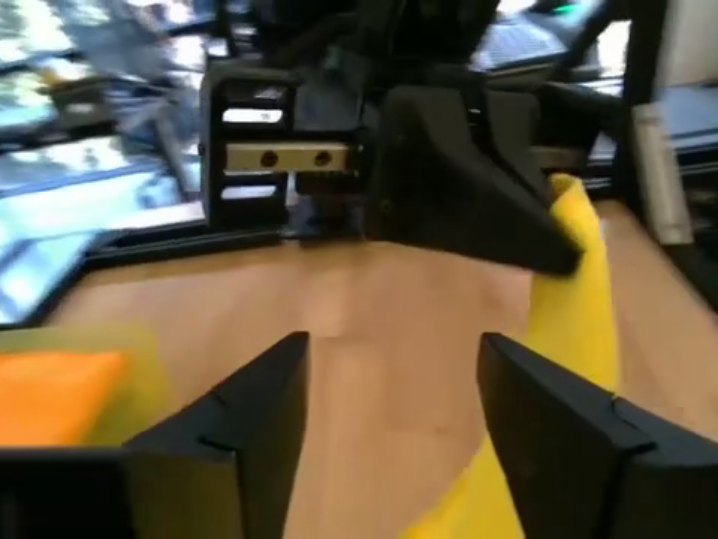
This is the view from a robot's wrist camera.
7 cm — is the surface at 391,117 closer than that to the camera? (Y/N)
N.
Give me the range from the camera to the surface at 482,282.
51.8 cm.
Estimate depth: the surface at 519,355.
9.1 cm.
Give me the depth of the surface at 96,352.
42.5 cm.
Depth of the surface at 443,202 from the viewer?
16.7 cm.
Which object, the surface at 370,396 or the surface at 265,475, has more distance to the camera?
The surface at 370,396.
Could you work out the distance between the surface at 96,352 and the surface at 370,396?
24.6 cm.
